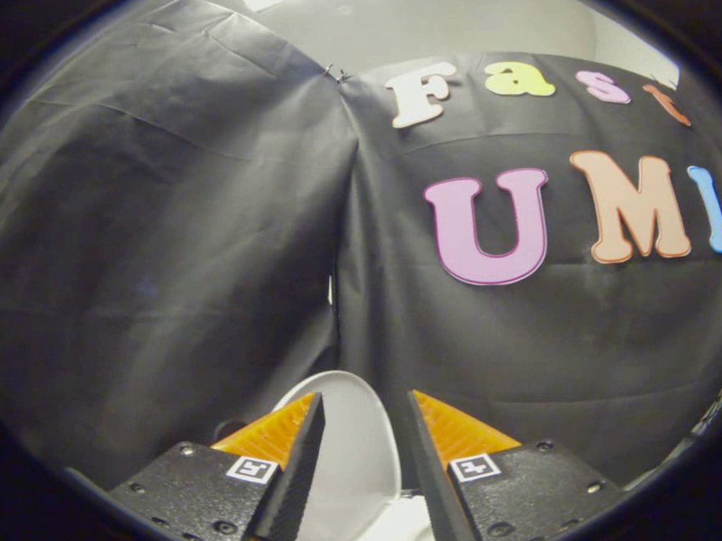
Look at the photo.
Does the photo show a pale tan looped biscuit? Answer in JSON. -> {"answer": false}
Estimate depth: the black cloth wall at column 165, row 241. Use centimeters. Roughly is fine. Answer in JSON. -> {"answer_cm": 36}
